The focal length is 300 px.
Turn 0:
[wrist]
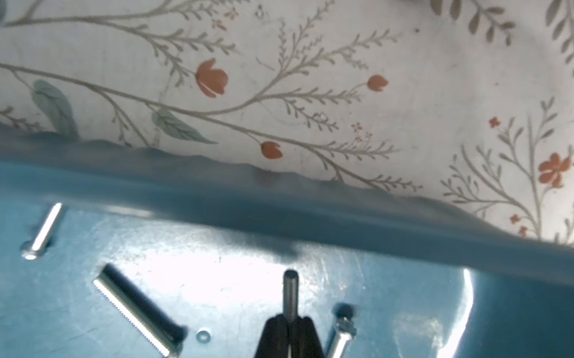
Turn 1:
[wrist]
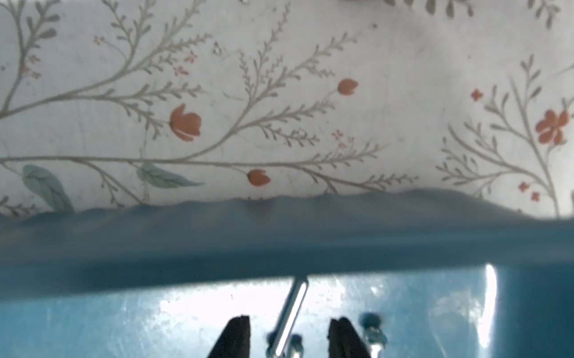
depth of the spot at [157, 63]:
107 mm
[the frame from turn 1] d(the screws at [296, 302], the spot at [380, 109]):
77 mm
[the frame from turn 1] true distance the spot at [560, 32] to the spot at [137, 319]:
188 mm
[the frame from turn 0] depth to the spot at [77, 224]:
113 mm
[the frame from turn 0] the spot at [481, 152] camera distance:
116 mm
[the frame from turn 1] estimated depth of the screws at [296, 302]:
121 mm
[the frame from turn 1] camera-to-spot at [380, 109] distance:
110 mm
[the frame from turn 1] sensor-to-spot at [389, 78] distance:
108 mm
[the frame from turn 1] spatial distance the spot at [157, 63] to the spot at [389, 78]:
84 mm
